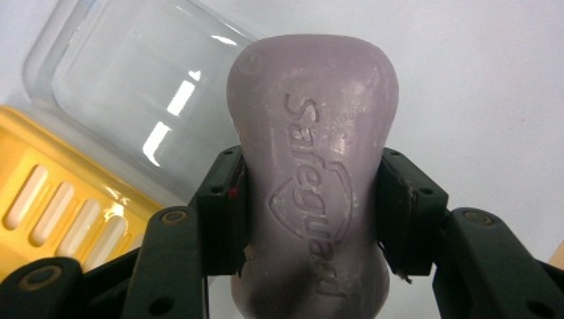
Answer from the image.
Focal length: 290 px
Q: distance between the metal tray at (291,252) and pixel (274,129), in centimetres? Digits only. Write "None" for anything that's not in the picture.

None

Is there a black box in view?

nope

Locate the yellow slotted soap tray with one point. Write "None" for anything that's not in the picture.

(49,200)

